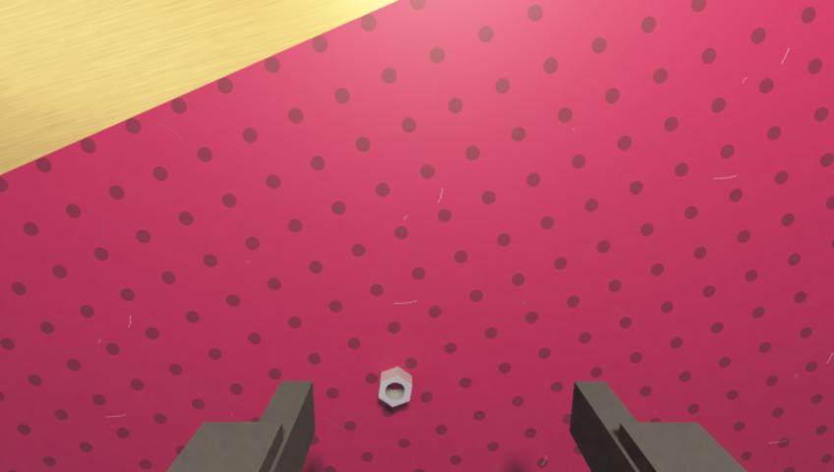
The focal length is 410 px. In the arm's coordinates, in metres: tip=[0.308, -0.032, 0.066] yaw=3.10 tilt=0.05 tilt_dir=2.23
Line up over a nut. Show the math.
Nut: pixel (397, 393)
Spot straight below the gripper: (428, 310)
Offset right in the image ≈ -0.015 m
Offset up in the image ≈ -0.046 m
Image right, in the arm's axes = (cos(yaw), sin(yaw)) = (cos(3.10), sin(3.10)) = (-0.999, 0.042)
Image up, in the arm's axes = (-sin(yaw), cos(yaw)) = (-0.042, -0.999)
Move = offset right · image right + offset up · image up = -0.015 · (-0.999, 0.042) + (-0.046) · (-0.042, -0.999) = (0.017, 0.045) m
Target = tip + move = (0.308, -0.032) + (0.017, 0.045) = (0.325, 0.013) m
Distance to move = √(0.017² + 0.045²) = 0.048 m
Lined up already (within 0.02 m)? 0.048 ≥ 0.02, so no
